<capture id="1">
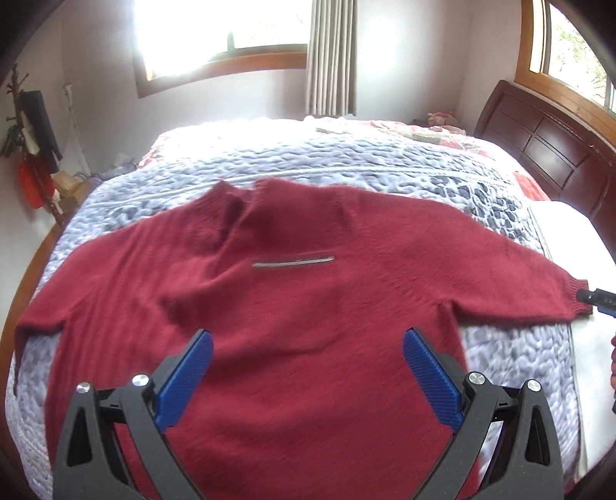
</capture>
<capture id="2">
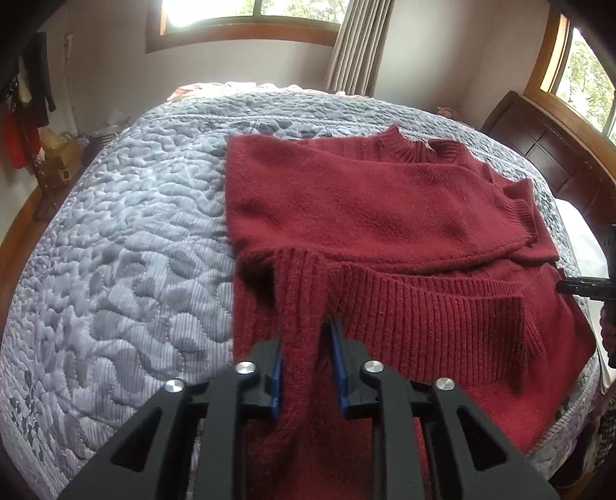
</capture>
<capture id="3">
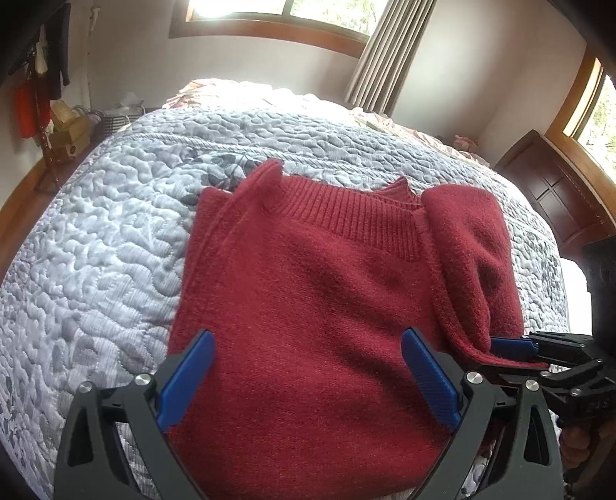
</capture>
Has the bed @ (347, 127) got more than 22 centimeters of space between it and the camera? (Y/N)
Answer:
Y.
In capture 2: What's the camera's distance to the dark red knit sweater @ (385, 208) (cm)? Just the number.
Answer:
20.1
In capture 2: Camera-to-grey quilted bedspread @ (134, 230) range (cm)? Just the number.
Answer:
13.9
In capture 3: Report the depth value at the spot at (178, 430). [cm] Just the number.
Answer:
9.2
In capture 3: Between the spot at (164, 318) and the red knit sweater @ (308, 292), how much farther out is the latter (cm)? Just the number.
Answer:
3.6
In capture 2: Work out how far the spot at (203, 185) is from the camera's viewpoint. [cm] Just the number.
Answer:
19.5
